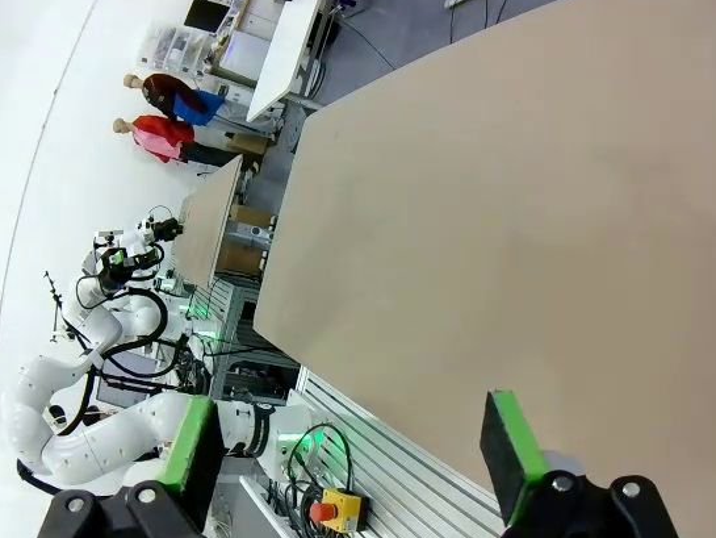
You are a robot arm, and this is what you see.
In this photo, of pixel (65, 70) and pixel (317, 459), the more distant one is pixel (65, 70).
The photo places pixel (577, 169) at a depth of 18.0 inches.
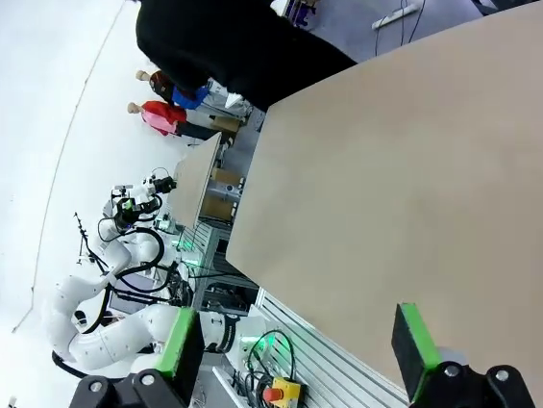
In this photo, of pixel (347, 299) and pixel (314, 140), the more distant one is pixel (314, 140).
The photo places pixel (478, 229) at a depth of 15.4 inches.
